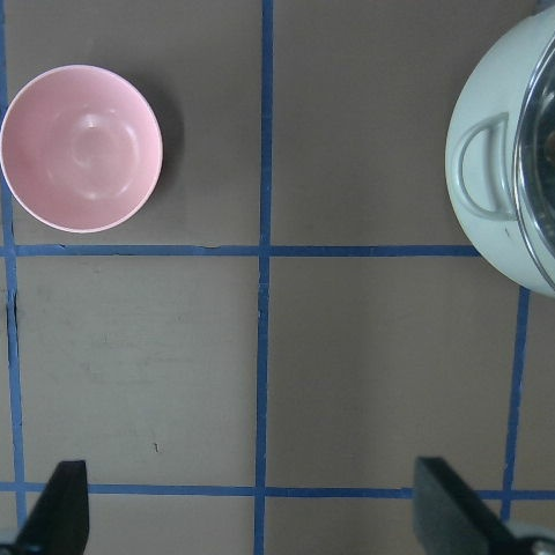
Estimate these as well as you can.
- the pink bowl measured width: 13.4 cm
